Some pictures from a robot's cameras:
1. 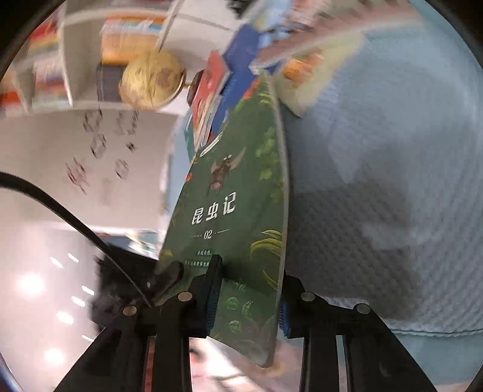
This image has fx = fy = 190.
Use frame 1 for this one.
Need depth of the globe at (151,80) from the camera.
35.8 centimeters
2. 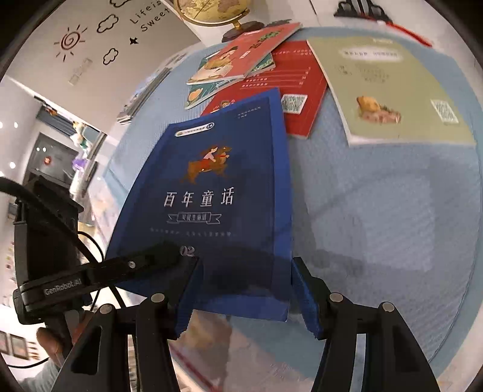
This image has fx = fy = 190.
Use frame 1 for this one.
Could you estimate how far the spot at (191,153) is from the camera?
38.2 centimeters
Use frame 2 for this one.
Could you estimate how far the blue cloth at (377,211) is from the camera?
10.6 centimeters
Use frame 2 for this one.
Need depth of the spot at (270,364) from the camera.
10.9 centimeters
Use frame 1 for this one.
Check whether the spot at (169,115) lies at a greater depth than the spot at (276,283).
Yes
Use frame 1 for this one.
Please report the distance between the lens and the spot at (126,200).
157.1 centimeters
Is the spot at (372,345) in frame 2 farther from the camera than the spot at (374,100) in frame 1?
No
